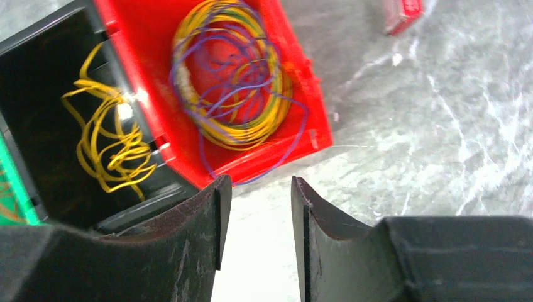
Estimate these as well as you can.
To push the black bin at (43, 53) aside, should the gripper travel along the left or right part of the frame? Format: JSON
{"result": "left"}

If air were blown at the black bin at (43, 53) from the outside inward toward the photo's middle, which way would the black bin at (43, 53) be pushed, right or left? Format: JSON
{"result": "right"}

